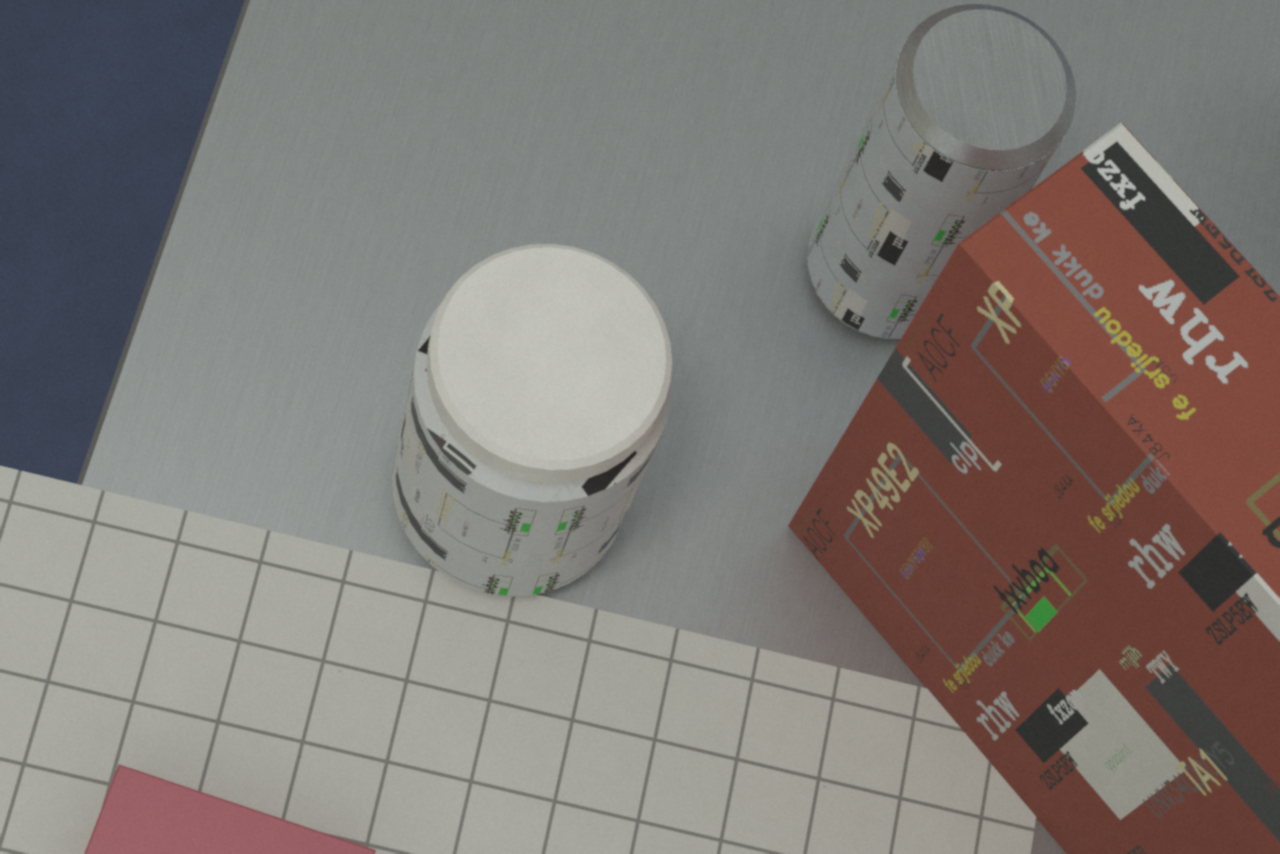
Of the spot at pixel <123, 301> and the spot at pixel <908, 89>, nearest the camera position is the spot at pixel <908, 89>.
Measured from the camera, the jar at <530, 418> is 31.3 inches away.
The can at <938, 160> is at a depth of 32.6 inches.
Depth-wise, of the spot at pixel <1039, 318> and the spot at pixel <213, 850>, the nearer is the spot at pixel <1039, 318>.
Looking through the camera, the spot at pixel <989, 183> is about 32.8 inches away.
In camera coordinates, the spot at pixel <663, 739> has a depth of 34.9 inches.
